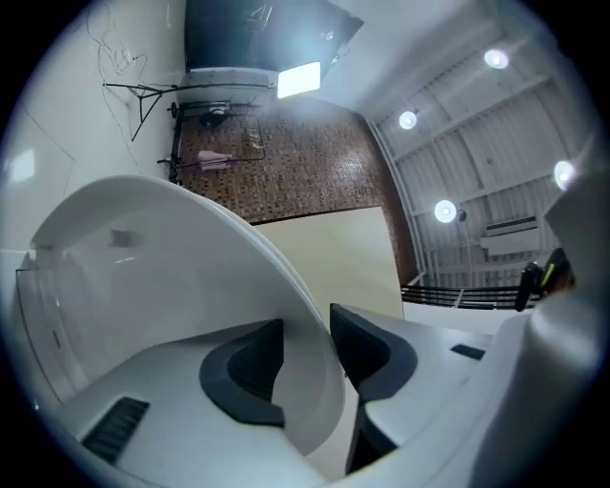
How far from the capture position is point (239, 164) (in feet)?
6.461

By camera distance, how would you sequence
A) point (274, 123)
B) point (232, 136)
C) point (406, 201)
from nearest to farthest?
point (232, 136), point (274, 123), point (406, 201)

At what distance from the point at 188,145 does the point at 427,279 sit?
6.469 m

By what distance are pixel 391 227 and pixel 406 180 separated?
1.881 meters

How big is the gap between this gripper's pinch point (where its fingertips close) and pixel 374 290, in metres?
0.755

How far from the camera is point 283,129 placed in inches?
94.69

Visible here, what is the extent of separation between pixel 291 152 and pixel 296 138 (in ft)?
1.442

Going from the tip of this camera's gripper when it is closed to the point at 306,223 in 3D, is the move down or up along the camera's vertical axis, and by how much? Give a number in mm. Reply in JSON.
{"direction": "up", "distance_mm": 130}

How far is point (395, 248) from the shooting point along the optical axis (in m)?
3.217

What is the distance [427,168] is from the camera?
3.112 metres

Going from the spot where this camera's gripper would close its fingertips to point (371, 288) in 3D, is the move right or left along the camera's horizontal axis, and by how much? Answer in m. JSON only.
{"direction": "right", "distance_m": 0.343}

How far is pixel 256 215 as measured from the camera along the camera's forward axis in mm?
1985

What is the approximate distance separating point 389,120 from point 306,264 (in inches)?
230.30

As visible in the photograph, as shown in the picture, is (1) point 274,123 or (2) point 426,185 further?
(2) point 426,185

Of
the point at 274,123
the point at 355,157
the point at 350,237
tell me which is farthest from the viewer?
the point at 355,157

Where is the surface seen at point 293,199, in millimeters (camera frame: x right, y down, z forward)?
(-228, -672, 2267)

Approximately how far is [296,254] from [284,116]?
3.324m

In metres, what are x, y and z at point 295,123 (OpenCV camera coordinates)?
(-0.240, -2.522, 2.553)

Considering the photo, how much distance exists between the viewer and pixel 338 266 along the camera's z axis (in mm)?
658

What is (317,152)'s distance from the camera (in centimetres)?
266.2

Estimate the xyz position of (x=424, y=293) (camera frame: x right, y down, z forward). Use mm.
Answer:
(2264, 1009, 2211)

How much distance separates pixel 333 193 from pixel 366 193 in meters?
0.993

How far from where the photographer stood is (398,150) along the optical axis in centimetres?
365.1

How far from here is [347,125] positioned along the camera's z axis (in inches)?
130.19

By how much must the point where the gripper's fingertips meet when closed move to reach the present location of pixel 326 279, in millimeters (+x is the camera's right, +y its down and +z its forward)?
(78, 120, 511)

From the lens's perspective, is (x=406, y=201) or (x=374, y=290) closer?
(x=374, y=290)
